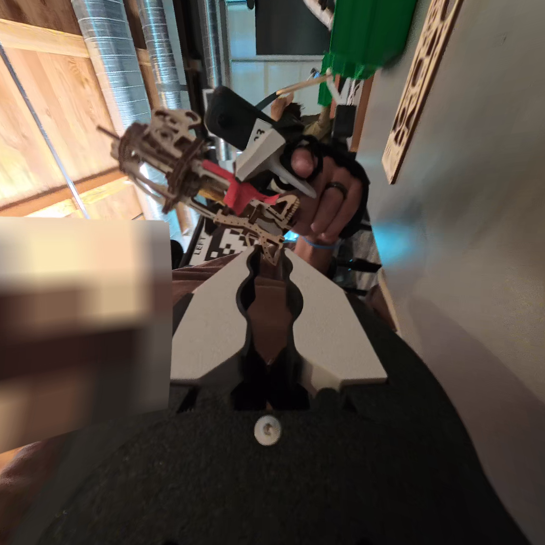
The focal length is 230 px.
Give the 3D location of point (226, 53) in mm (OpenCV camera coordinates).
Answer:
(-852, -4015, 4198)

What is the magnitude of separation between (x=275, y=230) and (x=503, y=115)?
133 mm

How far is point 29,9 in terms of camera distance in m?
2.011

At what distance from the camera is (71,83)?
2426mm

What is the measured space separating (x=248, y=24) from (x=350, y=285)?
4.844 meters

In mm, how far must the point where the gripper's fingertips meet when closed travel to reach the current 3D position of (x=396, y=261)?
146

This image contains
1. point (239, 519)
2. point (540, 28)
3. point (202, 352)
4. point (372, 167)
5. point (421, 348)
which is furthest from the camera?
point (372, 167)

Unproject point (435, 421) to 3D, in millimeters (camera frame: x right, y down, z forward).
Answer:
(39, 35, 55)

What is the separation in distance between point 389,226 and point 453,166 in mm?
116

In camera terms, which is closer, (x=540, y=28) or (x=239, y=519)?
(x=239, y=519)

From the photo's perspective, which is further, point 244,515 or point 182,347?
point 182,347

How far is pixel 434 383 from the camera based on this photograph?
6.2cm

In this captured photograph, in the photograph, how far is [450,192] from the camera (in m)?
0.152

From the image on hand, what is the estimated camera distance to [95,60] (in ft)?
7.141

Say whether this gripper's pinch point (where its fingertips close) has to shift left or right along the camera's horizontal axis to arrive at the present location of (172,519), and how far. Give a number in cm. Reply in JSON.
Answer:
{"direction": "left", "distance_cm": 1.6}

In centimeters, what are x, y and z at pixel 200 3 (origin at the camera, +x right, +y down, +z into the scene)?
(-106.2, -395.9, 336.2)

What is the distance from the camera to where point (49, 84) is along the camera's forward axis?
2247mm

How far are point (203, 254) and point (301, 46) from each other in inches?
142.36

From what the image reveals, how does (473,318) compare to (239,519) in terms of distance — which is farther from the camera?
(473,318)

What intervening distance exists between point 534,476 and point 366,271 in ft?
2.361

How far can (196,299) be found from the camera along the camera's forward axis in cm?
9.2

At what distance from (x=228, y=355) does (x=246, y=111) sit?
0.258 metres

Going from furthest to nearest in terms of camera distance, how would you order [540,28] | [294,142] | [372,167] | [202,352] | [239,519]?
[372,167], [294,142], [540,28], [202,352], [239,519]

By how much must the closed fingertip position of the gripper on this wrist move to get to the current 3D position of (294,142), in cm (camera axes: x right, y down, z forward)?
(1.8, -8.8, 2.8)

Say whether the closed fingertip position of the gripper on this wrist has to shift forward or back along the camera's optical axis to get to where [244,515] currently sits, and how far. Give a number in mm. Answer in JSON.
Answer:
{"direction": "back", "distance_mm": 113}

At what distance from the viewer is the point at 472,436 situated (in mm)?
104

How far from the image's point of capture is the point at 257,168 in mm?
146
